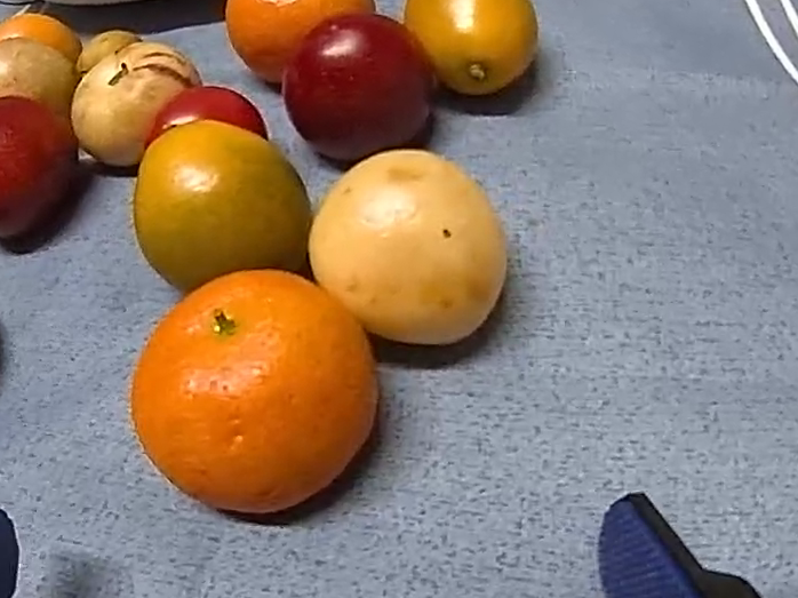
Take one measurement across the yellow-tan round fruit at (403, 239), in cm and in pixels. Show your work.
Real size ≈ 3.8 cm
Edges: (340, 178), (486, 318)
Size in pixels = √((486 − 340)² + (318 − 178)²) = 202 px
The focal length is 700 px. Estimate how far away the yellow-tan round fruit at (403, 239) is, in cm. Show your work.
Depth = focal length × real size / size in pixels = 700 × 3.8 / 202 = 13.2 cm
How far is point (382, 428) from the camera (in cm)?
13.2
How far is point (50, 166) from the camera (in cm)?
18.1
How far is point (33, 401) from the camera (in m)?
0.15
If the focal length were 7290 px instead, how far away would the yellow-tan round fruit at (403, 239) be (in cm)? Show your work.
Depth = focal length × real size / size in pixels = 7290 × 3.8 / 202 = 137.1 cm
